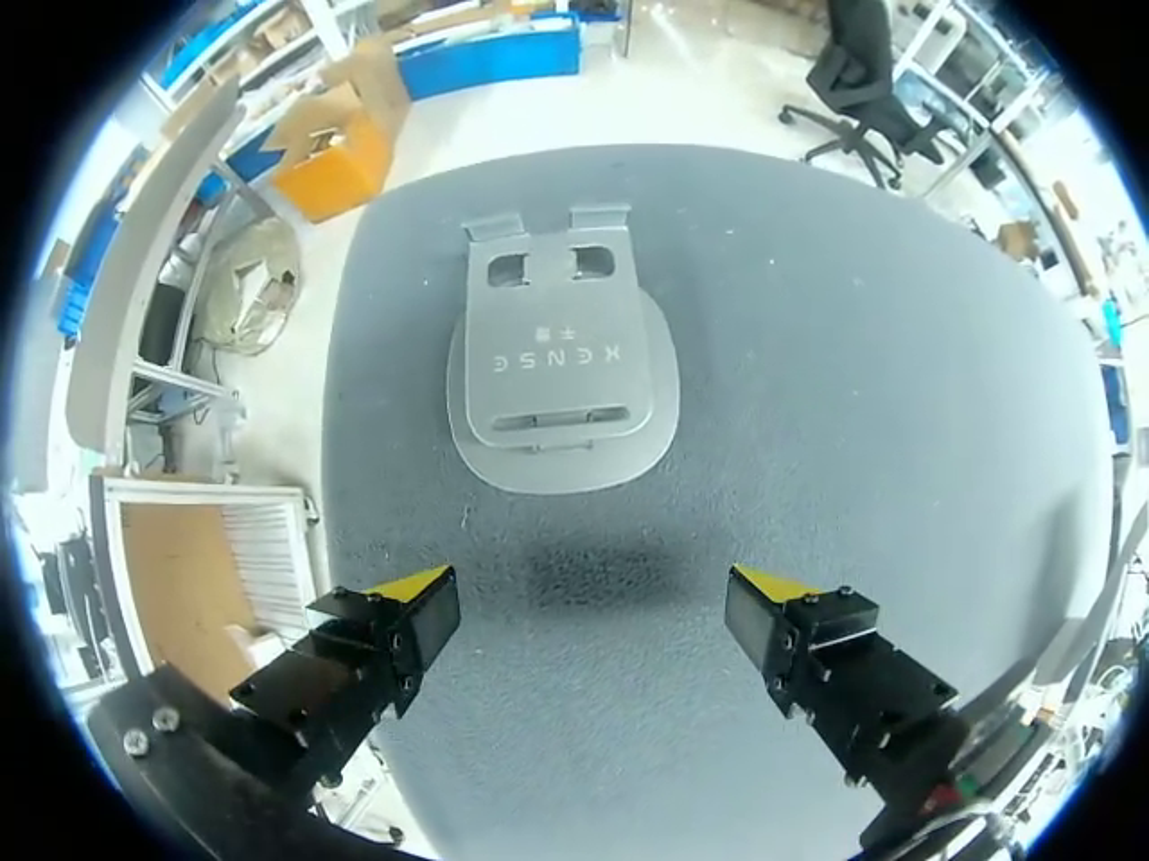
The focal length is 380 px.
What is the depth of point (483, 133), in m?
1.03
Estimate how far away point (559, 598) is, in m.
0.13
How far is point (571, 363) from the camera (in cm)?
11.7
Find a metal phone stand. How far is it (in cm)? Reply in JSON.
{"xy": [561, 370], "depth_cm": 11.6}
